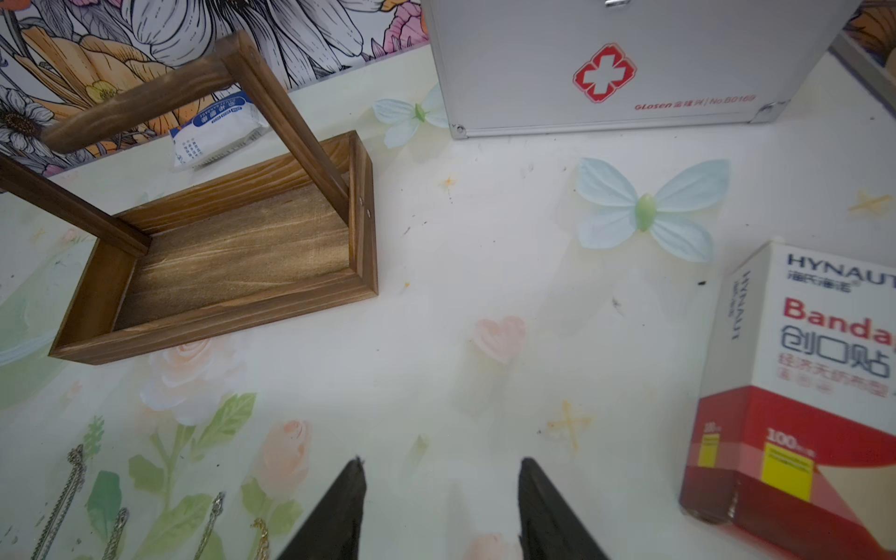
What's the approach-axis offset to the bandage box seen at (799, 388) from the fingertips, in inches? 1.8in
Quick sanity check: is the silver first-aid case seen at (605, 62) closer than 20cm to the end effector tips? No
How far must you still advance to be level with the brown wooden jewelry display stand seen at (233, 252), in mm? 242mm
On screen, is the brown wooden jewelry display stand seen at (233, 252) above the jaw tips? Yes
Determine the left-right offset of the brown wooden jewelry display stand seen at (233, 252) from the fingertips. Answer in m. Left: 0.216m
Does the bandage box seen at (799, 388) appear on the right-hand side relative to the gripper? Yes
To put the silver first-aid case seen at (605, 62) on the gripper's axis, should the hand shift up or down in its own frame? Up
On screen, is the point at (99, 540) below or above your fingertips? Below
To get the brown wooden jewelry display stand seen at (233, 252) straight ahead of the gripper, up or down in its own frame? Down
